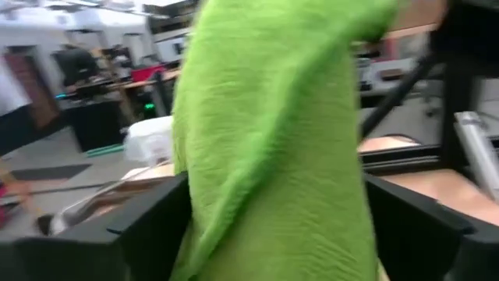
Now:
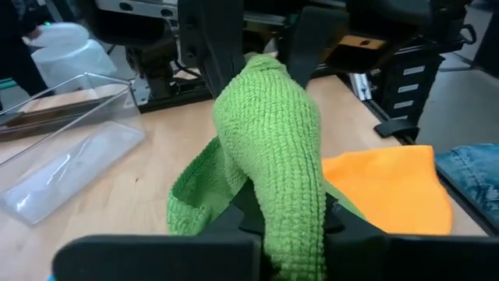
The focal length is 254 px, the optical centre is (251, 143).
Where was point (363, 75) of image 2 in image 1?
[497, 171]
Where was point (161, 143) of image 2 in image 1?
hidden
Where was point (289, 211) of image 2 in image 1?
moved
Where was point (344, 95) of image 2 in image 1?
[471, 193]
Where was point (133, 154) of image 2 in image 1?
hidden
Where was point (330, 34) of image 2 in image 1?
moved
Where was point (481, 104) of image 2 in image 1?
out of view
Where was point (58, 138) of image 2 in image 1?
hidden
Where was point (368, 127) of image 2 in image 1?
out of view
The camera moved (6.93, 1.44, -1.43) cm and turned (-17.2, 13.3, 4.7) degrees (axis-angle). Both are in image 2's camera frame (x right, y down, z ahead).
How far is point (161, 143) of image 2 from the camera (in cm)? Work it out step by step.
Same point in image 1: hidden, so can't triangulate
Depth by eye ≈ 43.9 cm
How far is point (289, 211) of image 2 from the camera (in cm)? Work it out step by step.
Same point in image 1: it moved, so can't triangulate
Depth by eye ≈ 6.6 cm
